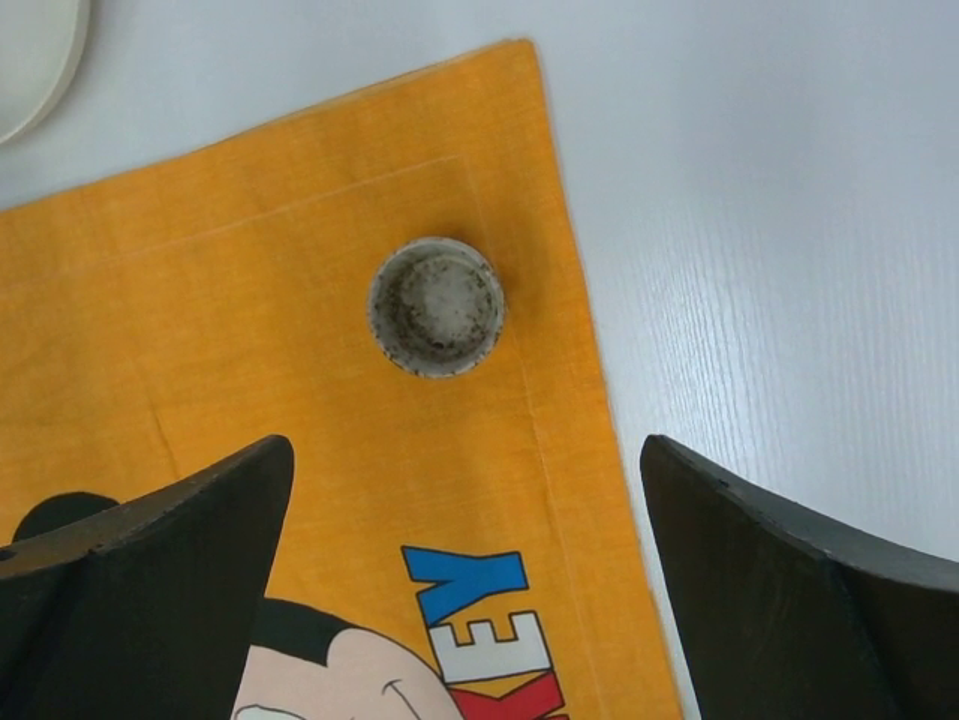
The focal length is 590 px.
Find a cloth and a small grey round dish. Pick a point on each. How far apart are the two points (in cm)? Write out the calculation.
Cloth: at (185, 293), depth ≈ 36.1 cm
Small grey round dish: at (438, 303), depth ≈ 33.4 cm
Gap across the image ≈ 15.9 cm
Depth gap = 36.1 − 33.4 = 2.7 cm
Distance = √(gap across the image² + depth gap²) = √(15.9² + 2.7²) = 16.1 cm
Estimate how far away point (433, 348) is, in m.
0.34
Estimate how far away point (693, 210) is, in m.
0.31
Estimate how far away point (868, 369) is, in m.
0.31
